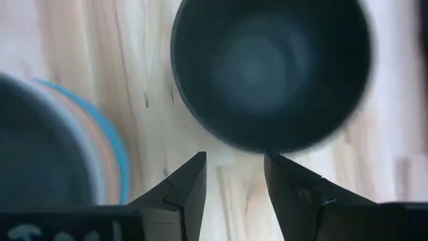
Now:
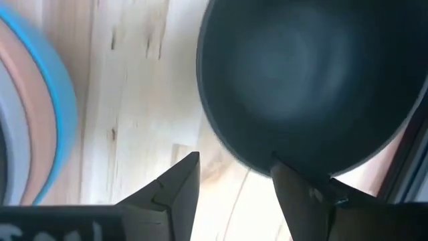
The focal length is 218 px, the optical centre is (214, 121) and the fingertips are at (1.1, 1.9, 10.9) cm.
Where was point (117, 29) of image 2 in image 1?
[147, 92]
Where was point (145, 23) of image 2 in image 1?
[165, 82]
